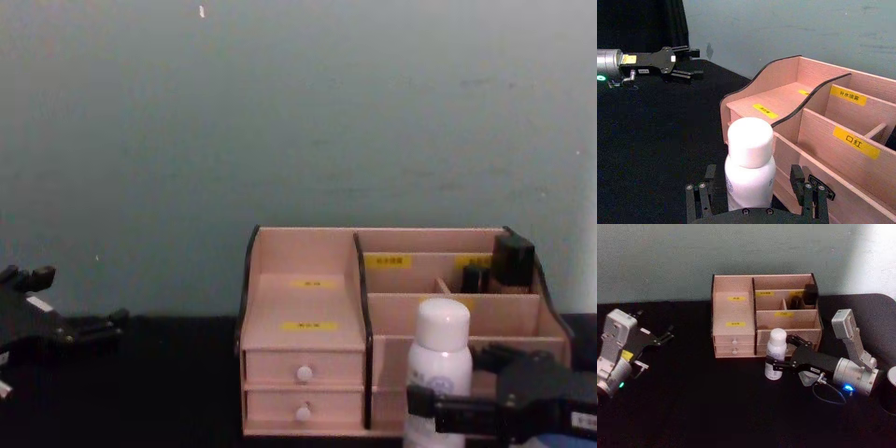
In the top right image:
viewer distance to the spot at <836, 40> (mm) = 374
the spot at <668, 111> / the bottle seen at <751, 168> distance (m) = 0.38
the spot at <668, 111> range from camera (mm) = 457
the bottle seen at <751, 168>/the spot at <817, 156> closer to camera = bottle seen at <751, 168>
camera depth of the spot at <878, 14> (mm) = 307
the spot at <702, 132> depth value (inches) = 15
